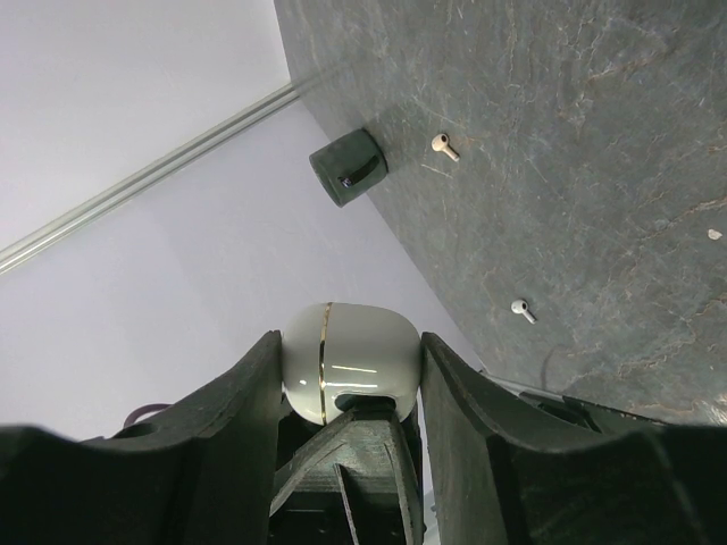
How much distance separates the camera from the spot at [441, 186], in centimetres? 51.8 cm.
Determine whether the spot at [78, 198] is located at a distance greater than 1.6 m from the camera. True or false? False.
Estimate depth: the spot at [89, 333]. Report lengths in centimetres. 89.7 cm.
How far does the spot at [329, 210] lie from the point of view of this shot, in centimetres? 95.1 cm.
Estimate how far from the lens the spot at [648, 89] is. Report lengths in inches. 8.4 in.
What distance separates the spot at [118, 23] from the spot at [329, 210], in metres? 0.486 m.
